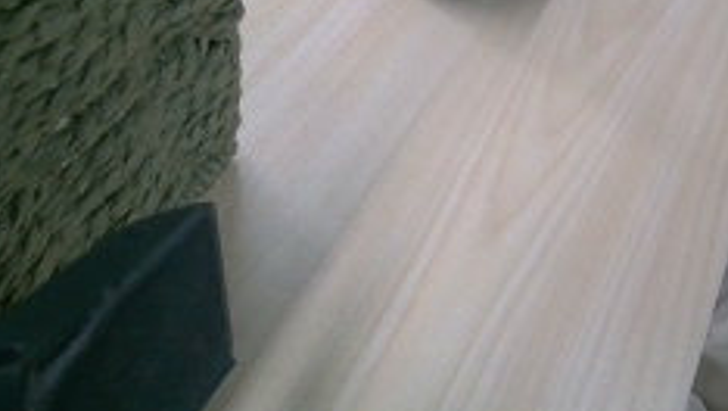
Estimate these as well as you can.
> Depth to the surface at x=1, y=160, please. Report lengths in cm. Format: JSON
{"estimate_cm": 9.6}
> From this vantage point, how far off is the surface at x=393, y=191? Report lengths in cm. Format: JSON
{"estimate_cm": 19.0}
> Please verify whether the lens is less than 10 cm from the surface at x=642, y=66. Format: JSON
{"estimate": false}
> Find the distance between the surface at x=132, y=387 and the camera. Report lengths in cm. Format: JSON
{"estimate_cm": 7.6}
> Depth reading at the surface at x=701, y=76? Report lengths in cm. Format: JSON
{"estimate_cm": 23.4}
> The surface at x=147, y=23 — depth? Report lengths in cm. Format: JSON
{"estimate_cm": 10.8}
